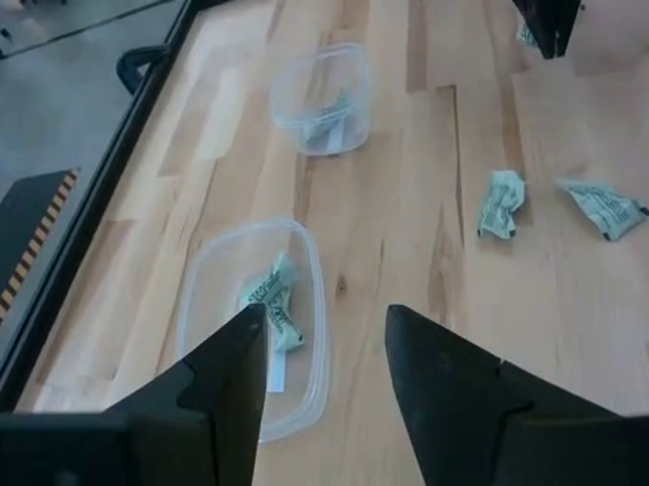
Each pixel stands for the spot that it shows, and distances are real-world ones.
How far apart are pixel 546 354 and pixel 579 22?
297 millimetres

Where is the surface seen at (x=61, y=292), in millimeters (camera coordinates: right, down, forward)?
(-252, 47, 397)

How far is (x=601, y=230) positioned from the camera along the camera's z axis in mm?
278

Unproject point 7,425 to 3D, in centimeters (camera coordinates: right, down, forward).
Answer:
(-2.5, 1.5, 3.3)

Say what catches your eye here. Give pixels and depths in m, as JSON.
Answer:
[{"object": "wider bin", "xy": [217, 304], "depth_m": 0.342}]

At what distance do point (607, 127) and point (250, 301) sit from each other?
11.11 inches

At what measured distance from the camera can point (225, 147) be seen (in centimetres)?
44.6

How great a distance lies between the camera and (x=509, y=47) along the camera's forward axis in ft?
1.302

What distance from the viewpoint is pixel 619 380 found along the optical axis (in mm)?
238

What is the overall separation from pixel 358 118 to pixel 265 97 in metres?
0.124

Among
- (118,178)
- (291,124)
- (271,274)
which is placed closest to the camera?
(271,274)

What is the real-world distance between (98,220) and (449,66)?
379 millimetres

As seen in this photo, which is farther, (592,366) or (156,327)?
(156,327)

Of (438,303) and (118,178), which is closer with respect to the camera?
(438,303)

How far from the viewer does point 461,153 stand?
0.350m

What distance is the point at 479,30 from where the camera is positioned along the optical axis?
42.2cm

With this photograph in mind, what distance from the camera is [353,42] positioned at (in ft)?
1.551

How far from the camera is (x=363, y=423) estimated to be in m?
0.262
